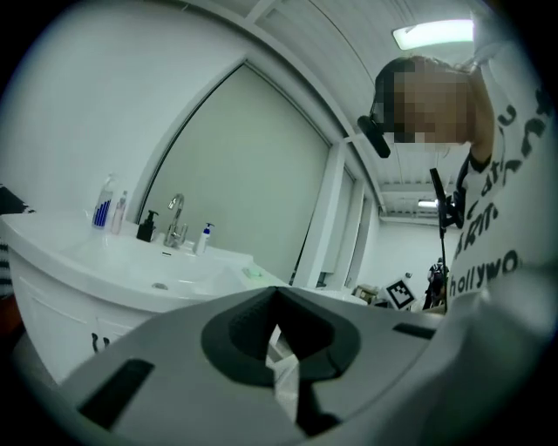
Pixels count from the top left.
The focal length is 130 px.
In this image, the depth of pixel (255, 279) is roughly 0.57 m.
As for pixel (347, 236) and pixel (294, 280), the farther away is pixel (347, 236).
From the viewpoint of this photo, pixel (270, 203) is 1.16 m away.
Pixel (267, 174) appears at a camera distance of 1.11 m.
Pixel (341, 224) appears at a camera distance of 2.02 m.
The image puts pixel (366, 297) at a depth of 1.97 m.
